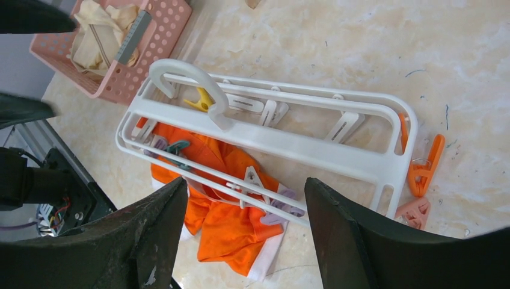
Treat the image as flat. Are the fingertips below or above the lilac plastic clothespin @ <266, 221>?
The fingertips appear above the lilac plastic clothespin @ <266, 221> in the image.

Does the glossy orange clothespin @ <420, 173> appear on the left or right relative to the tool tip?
right

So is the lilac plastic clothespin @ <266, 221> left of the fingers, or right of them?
From what I can see, right.

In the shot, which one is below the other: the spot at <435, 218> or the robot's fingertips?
The spot at <435, 218> appears below the robot's fingertips in the shot.

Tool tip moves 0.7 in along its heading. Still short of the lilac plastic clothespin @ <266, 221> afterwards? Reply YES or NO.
YES

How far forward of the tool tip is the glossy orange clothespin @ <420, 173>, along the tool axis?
2.0 in forward.

